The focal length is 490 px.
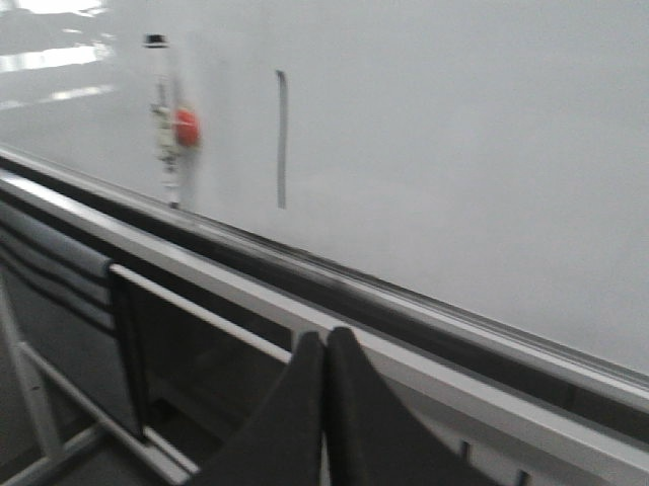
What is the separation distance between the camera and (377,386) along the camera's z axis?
8.6 cm

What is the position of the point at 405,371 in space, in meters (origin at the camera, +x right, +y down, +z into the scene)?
(0.051, 0.091, 0.328)

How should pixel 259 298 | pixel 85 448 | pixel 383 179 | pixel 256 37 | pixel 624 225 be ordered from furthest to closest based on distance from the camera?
pixel 85 448
pixel 259 298
pixel 256 37
pixel 383 179
pixel 624 225

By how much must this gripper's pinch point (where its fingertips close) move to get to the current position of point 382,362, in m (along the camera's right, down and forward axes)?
(0.036, 0.057, 0.222)

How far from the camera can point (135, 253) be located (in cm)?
52.4

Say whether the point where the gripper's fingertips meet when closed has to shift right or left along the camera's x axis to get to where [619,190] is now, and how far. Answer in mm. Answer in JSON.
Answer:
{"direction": "right", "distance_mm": 125}

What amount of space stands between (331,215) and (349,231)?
0.017 meters

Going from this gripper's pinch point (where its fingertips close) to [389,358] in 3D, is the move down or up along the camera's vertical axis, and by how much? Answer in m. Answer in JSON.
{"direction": "down", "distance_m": 0.053}

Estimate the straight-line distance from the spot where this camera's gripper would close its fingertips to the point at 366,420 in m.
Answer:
0.042

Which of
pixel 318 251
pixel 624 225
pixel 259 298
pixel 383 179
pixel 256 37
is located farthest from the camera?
pixel 259 298

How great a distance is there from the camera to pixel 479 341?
11.14 inches

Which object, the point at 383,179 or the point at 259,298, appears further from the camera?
the point at 259,298

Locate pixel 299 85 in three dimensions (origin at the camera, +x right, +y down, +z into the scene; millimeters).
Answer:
(-18, -91, 307)

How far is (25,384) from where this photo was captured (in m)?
1.021

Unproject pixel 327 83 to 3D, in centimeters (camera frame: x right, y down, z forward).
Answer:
(-0.1, -8.8, 29.4)

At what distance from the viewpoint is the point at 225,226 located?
1.339 feet

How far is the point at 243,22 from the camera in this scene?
0.320 m

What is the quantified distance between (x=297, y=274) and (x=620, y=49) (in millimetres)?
242

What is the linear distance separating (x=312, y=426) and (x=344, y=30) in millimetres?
245

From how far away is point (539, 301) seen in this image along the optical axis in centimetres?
25.7

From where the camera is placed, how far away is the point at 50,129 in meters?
0.565

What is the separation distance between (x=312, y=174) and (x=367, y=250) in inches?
2.42

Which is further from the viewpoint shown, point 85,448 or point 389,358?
point 85,448

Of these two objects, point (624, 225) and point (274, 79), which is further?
point (274, 79)

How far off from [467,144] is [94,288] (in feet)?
1.739

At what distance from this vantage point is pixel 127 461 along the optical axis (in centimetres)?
121.2

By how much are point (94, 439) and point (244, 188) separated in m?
1.118
